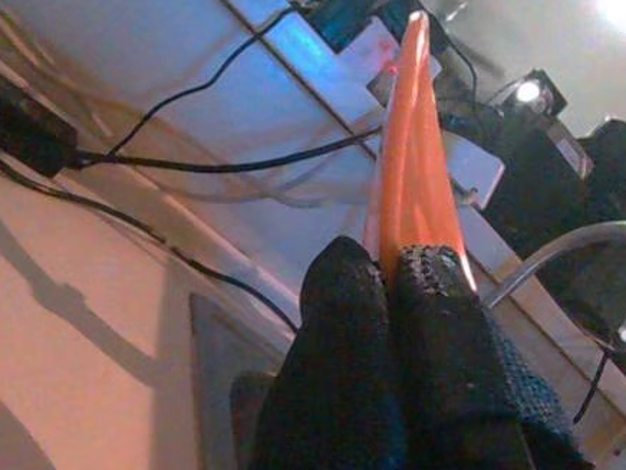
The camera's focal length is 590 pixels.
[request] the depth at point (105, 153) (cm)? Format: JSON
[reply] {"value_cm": 51.5}
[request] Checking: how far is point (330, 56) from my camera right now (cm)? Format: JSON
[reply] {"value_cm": 51.8}
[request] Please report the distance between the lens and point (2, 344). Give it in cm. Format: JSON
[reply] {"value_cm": 28.8}
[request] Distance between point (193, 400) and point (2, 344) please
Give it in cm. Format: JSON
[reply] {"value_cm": 13.4}
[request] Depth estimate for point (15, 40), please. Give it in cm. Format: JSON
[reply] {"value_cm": 46.7}
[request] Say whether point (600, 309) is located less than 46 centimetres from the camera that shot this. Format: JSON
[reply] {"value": false}
